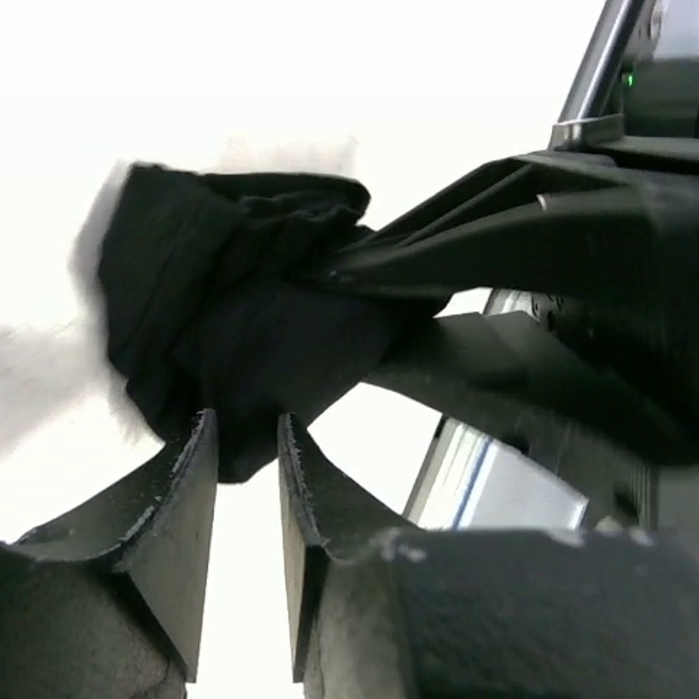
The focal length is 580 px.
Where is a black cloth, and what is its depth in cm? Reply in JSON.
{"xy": [211, 328], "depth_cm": 15.7}
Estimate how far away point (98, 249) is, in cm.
15.6
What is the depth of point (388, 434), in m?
0.310
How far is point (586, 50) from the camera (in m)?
0.389
